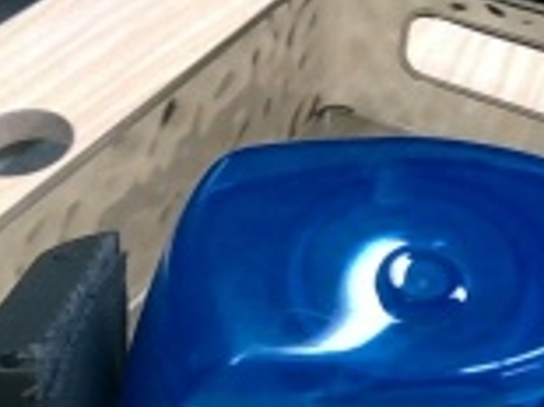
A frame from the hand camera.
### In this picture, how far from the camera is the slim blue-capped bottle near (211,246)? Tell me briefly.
This photo doesn't show any slim blue-capped bottle.

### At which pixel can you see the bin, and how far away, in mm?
(524,82), 389 millimetres

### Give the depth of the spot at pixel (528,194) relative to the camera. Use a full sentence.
Along the camera's viewing axis, the spot at pixel (528,194) is 85 millimetres out.

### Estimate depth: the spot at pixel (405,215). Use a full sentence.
The distance from the camera to the spot at pixel (405,215) comes out to 81 millimetres.

